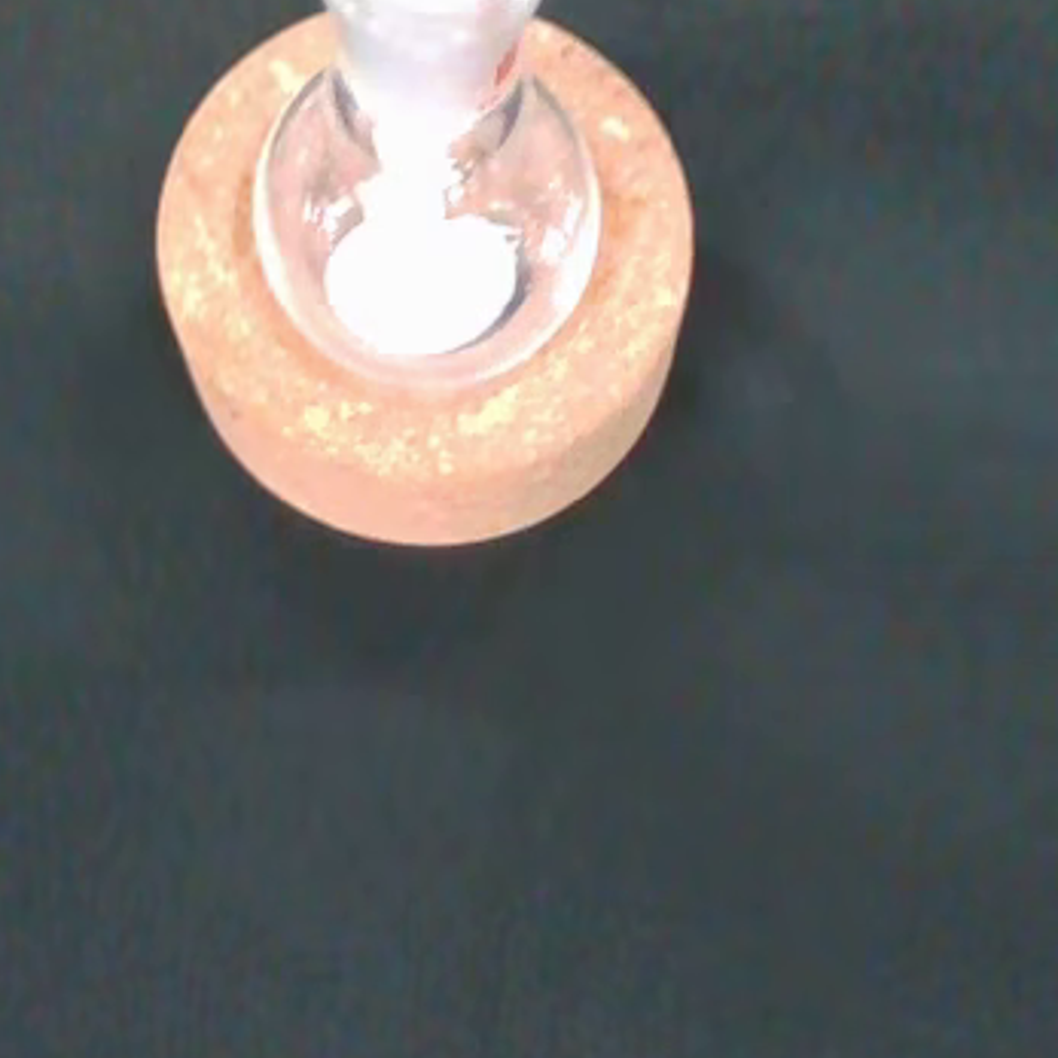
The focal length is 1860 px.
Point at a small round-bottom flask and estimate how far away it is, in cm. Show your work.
Position in the image: (425, 202)
Opposite edges: (265, 148), (596, 184)
Size in pixels = sqrt((596 - 265)**2 + (184 - 148)**2) = 333 px
Physical size ~ 4.8 cm
Depth = focal length * physical size / size in pixels = 1860 * 4.8 / 333 = 26.8 cm
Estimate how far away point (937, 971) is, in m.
0.275
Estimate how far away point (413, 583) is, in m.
0.289
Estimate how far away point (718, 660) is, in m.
0.287
